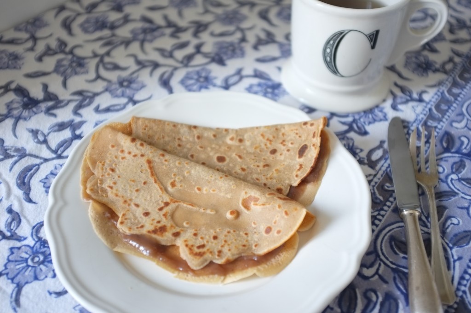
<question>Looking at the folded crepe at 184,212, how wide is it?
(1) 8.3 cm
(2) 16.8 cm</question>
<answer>(1) 8.3 cm</answer>
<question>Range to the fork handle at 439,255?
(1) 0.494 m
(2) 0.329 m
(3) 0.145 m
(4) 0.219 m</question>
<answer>(1) 0.494 m</answer>
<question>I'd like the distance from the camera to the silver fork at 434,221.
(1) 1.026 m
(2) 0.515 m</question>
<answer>(2) 0.515 m</answer>
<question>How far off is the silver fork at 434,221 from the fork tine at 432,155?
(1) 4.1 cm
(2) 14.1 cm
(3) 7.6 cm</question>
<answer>(3) 7.6 cm</answer>
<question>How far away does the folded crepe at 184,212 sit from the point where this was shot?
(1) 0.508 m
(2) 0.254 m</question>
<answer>(1) 0.508 m</answer>
